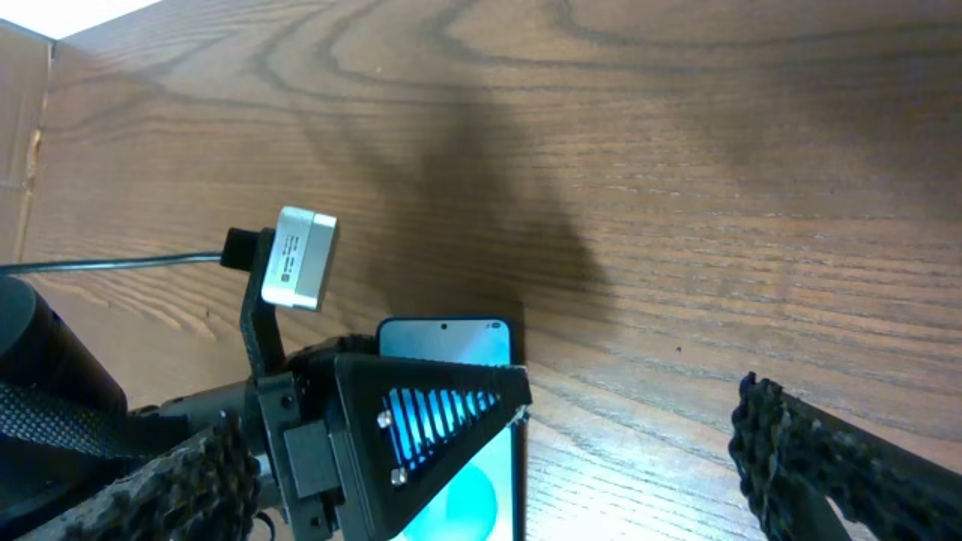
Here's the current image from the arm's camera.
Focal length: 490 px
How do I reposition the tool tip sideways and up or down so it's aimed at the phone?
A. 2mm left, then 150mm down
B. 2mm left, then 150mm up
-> A
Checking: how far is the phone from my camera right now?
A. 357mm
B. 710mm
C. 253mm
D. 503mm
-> C
